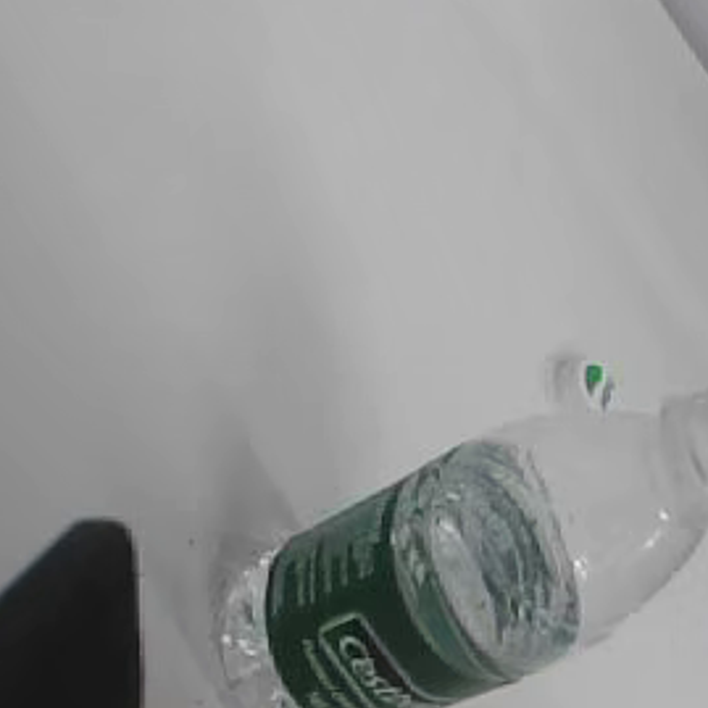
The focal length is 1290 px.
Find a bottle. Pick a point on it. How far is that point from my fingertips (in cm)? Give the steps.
Where the fingertips would meet: pixel (446, 614), depth ~ 12.0 cm
Bottle: pixel (485, 567), depth ~ 32.5 cm
Ahead = object depth - fingertip depth = 32.5 - 12.0 = 20.5 cm
Right of the fingertips ~ 1.4 cm
Down from the fingertips ~ 4.9 cm
Total distance = sqrt(ahead**2 + right**2 + down**2) = sqrt(20.5**2 + 1.4**2 + 4.9**2) = 21.1 cm
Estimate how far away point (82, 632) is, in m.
0.101
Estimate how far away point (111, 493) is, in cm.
37.5
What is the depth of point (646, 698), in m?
0.510
